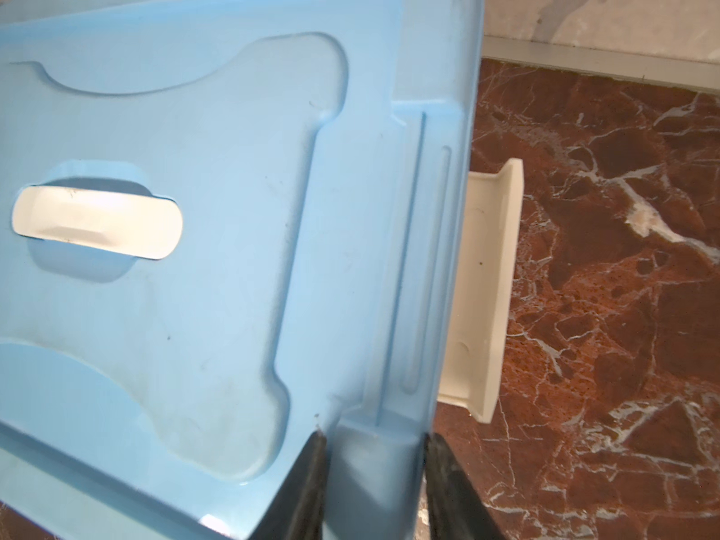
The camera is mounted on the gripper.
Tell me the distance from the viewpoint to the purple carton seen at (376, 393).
I can't find the purple carton in this picture.

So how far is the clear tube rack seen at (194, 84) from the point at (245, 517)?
I don't see a clear tube rack.

